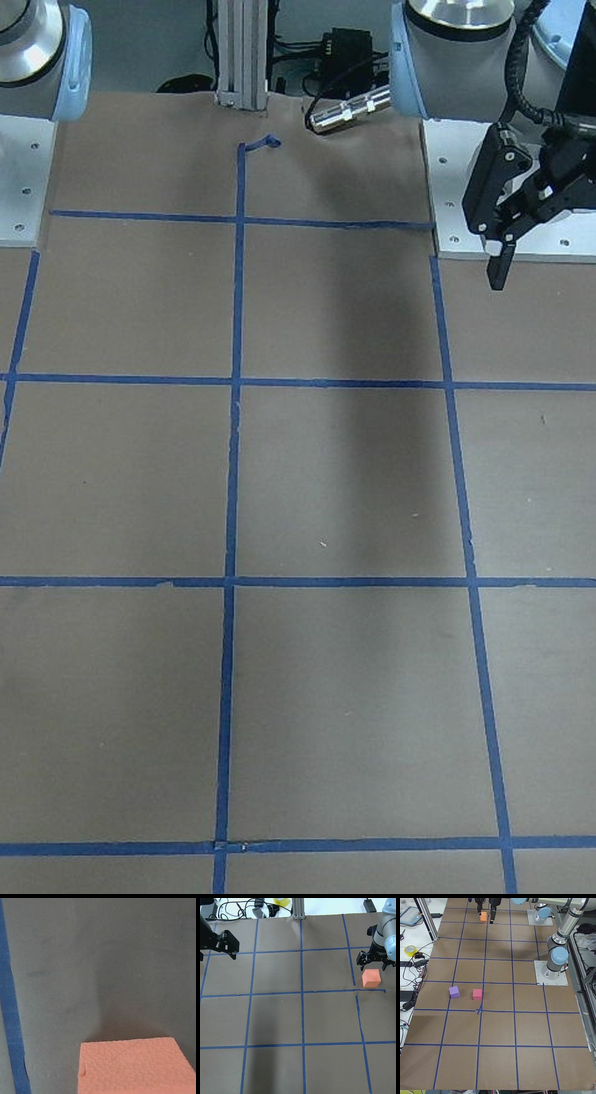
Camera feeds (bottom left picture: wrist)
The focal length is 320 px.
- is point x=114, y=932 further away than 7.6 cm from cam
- Yes.
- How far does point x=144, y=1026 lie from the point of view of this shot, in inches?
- 8.0 in.
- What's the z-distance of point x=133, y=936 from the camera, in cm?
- 19.0 cm.
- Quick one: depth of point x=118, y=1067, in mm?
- 170 mm.
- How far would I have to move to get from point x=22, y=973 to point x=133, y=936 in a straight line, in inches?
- 2.8 in.
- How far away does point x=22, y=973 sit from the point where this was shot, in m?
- 0.195 m.
